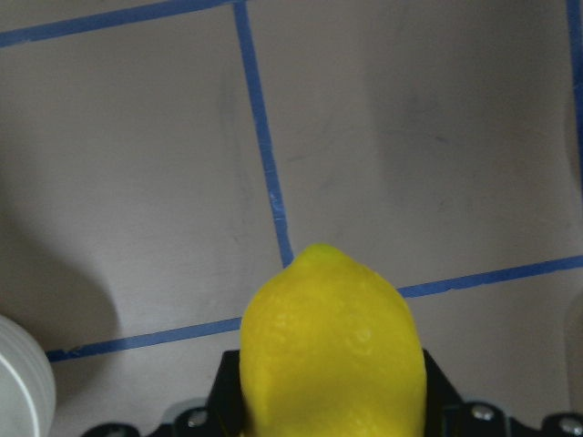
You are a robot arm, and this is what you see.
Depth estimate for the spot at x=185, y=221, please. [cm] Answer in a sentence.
The spot at x=185, y=221 lies at roughly 32.9 cm from the camera.
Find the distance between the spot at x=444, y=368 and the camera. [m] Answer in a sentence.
The range from the camera to the spot at x=444, y=368 is 0.343 m.
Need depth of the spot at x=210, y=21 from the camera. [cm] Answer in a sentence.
The depth of the spot at x=210, y=21 is 30.5 cm.
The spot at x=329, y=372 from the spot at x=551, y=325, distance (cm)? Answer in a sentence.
A straight line from the spot at x=329, y=372 to the spot at x=551, y=325 would be 29.1 cm long.
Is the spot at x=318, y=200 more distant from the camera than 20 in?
Nope
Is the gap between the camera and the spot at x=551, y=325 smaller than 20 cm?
Nope
